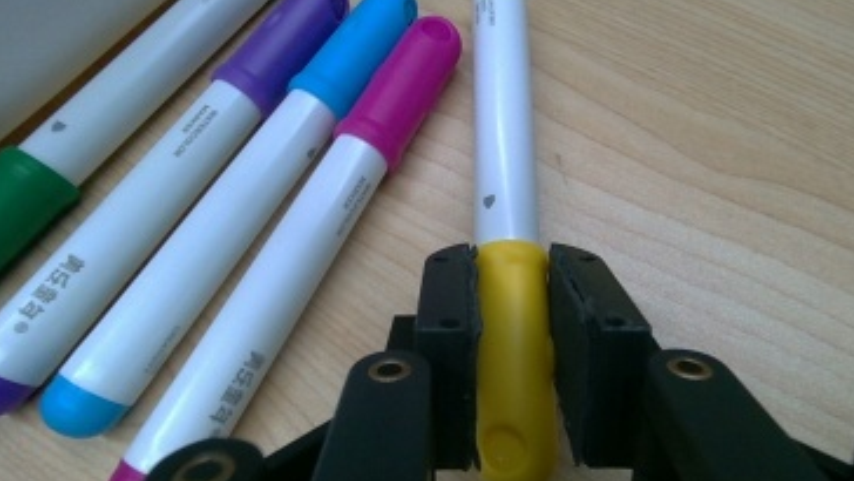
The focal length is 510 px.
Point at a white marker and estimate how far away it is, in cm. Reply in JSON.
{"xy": [198, 411], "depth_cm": 9.9}
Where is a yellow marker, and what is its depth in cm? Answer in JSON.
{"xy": [514, 397], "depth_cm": 8.4}
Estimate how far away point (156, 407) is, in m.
0.111
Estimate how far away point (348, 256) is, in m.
0.125
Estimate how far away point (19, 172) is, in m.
0.120
